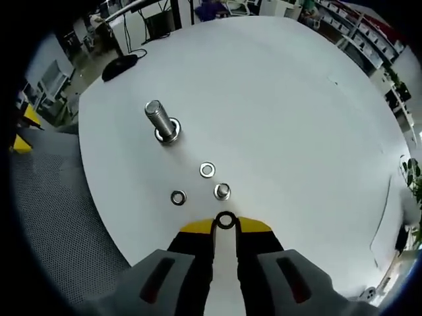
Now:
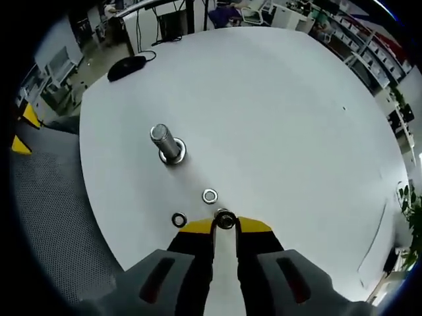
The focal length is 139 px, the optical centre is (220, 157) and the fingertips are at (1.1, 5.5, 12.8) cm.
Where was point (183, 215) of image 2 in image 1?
[182, 192]
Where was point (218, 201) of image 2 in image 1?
[216, 174]
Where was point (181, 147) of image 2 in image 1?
[176, 125]
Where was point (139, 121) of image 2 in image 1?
[134, 113]
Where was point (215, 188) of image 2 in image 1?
[212, 162]
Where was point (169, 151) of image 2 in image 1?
[164, 128]
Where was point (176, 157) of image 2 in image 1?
[171, 134]
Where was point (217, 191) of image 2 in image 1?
[215, 165]
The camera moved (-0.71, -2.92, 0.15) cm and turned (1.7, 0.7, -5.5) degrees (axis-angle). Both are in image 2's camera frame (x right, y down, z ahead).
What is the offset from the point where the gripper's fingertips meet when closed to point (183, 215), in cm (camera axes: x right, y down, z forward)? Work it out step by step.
Match in image 1: (182, 192)
Lens distortion: too large to triangulate
Depth ≈ 15.7 cm
Right of the camera ≈ -4.5 cm
Down from the camera ≈ 7.2 cm
From the fingertips = (right, down, depth) − fingertips = (-4.5, 7.2, 15.7) − (1.1, 5.5, 12.8) = (-5.6, 1.7, 2.9) cm
Would closing now pinch that exact spot? no
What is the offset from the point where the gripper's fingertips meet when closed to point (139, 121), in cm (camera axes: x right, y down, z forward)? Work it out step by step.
Match in image 1: (134, 113)
Lens distortion: too large to triangulate
Depth ≈ 19.8 cm
Right of the camera ≈ -13.4 cm
Down from the camera ≈ -6.0 cm
From the fingertips = (right, down, depth) − fingertips = (-13.4, -6.0, 19.8) − (1.1, 5.5, 12.8) = (-14.5, -11.5, 7.0) cm
Would closing now pinch that exact spot? no
